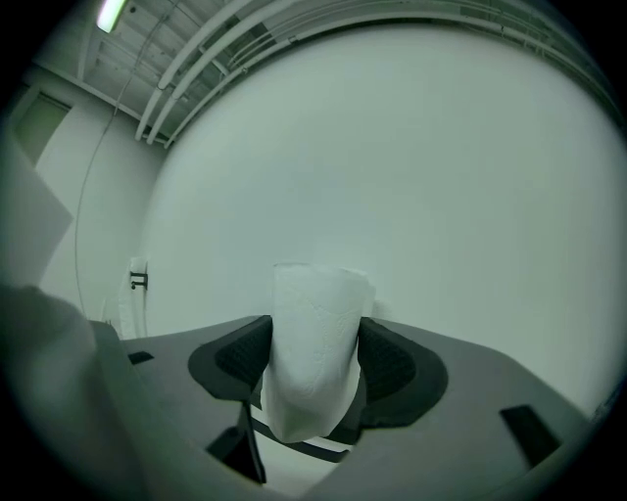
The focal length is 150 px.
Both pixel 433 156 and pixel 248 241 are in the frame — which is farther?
pixel 248 241

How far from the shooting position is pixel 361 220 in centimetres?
18.8

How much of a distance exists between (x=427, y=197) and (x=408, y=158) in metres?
0.068

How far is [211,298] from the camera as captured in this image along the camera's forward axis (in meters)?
0.277

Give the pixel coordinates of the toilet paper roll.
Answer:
(318, 318)

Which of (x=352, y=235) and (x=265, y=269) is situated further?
(x=265, y=269)

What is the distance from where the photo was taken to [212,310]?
0.270 metres

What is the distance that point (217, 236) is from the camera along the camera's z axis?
0.989ft

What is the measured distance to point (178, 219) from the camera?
439 millimetres

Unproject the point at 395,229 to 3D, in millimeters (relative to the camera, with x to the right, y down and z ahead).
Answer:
(100, -23, 169)

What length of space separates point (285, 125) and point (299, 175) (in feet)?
0.584

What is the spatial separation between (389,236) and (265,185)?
0.240 m

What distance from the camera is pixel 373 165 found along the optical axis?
0.635ft

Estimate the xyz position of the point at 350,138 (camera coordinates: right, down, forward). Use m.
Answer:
(0.062, -0.188, 0.217)

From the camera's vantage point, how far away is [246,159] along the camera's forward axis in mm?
321

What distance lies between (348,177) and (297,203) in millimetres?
88

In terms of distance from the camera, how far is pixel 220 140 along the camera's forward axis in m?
0.432

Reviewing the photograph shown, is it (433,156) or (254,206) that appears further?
(254,206)
